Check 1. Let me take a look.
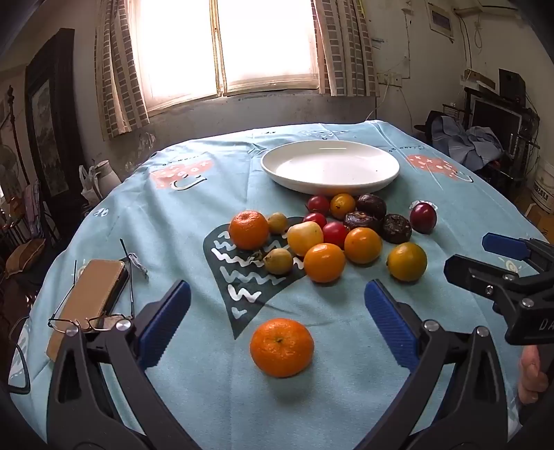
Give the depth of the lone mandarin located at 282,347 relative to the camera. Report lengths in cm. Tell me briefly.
The camera is 12 cm from the lone mandarin located at 282,347.
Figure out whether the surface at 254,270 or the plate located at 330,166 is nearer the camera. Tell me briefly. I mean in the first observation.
The surface at 254,270 sits closer.
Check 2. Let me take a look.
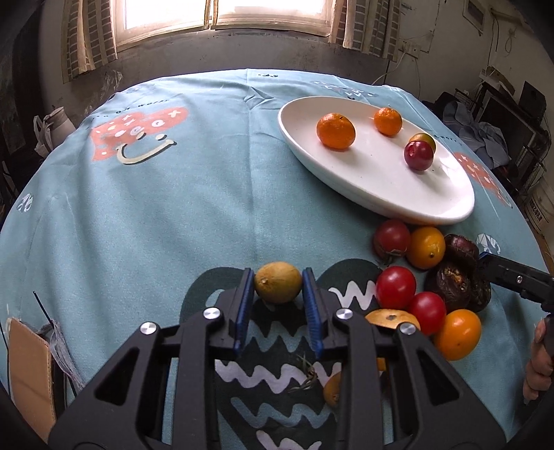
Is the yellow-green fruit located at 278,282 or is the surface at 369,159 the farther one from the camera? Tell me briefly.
Probably the surface at 369,159.
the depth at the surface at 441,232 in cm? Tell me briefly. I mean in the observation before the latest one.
22 cm or so.
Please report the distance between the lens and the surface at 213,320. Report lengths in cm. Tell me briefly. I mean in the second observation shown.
Estimated at 7 cm.
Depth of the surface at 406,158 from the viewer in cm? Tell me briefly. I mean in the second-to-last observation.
About 41 cm.
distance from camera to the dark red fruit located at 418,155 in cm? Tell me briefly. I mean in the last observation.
Depth: 20 cm.
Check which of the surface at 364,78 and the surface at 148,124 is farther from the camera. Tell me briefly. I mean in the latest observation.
I'd go with the surface at 364,78.
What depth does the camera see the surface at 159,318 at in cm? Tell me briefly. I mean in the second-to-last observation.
Maybe 7 cm.
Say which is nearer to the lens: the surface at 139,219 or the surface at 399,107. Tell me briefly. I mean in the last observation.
That would be the surface at 139,219.
